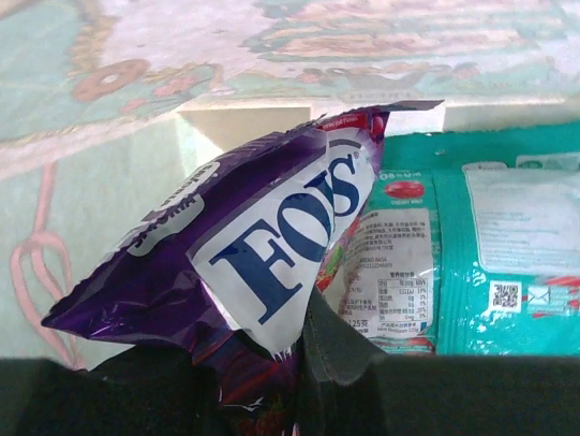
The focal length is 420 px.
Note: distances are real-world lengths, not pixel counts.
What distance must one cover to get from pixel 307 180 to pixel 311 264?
0.021 m

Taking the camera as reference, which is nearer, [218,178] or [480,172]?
[218,178]

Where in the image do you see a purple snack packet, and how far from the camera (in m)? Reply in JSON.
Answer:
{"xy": [239, 260], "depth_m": 0.094}

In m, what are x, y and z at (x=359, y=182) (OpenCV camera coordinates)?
(0.020, -0.010, 0.124)

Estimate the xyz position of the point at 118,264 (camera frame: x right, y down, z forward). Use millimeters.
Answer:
(-37, 10, 90)

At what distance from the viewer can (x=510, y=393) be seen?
0.103 ft

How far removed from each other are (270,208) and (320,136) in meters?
0.029

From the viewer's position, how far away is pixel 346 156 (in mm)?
122

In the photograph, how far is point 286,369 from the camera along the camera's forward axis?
9.6 centimetres

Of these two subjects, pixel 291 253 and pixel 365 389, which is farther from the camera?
pixel 291 253

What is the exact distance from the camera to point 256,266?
0.313 feet

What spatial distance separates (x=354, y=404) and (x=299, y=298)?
5.6cm

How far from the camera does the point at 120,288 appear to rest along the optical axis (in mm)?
89

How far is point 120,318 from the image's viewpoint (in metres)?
0.087

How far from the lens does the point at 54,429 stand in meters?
0.037

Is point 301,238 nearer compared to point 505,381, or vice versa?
point 505,381

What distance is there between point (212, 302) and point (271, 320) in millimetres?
14

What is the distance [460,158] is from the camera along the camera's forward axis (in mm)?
208
